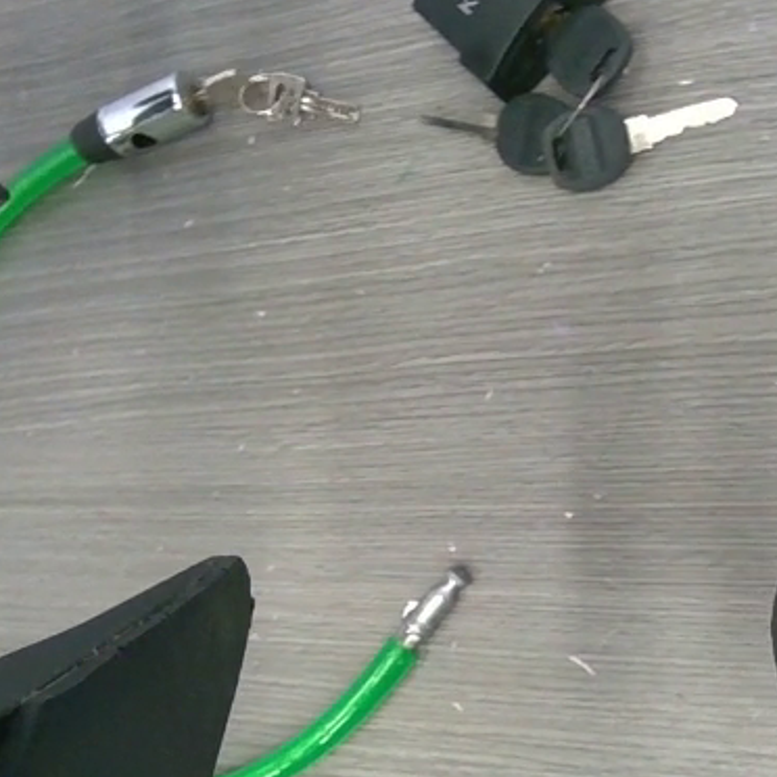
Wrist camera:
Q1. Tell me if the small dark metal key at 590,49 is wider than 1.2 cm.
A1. yes

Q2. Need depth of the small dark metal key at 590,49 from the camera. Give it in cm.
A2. 29.0 cm

